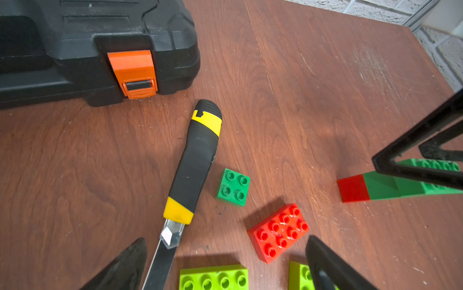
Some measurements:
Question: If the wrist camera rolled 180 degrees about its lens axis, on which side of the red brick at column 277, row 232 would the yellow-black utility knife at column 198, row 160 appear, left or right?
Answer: right

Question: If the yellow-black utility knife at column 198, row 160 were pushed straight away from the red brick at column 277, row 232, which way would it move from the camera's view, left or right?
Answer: left

